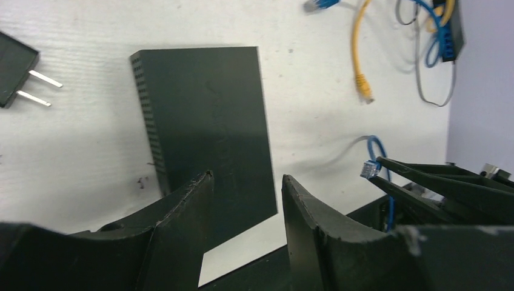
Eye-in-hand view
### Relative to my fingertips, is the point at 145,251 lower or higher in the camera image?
Lower

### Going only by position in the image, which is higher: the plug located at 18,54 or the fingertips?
The plug located at 18,54

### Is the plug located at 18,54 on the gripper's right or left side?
Left

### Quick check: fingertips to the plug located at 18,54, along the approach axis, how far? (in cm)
Around 4.0 cm

